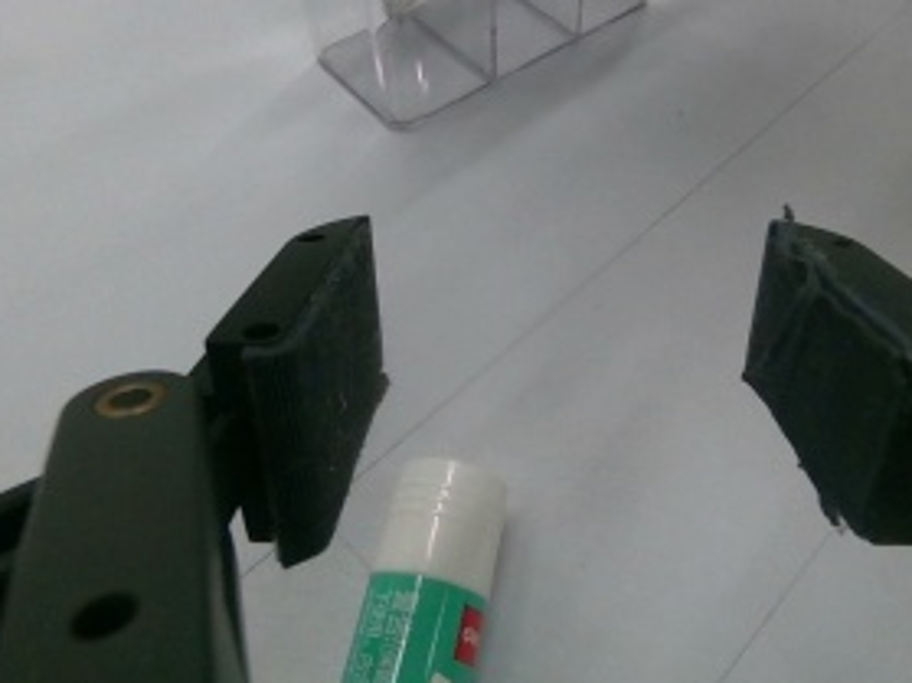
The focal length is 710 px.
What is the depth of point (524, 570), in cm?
16.4
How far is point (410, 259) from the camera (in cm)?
21.4
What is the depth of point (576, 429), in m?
0.184
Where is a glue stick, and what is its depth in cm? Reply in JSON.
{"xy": [423, 602], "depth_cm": 13.7}
